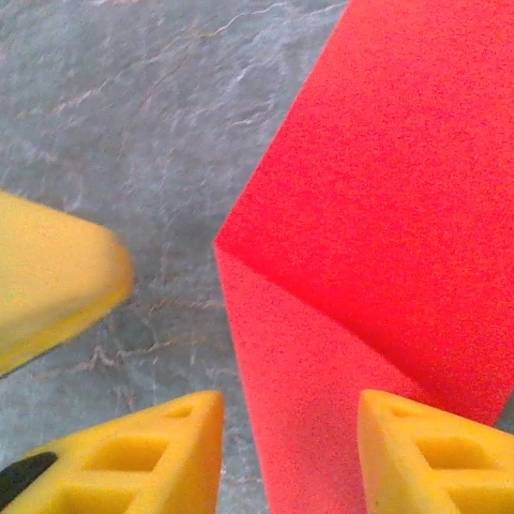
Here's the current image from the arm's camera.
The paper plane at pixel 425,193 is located 7 centimetres from the end effector's fingertips.
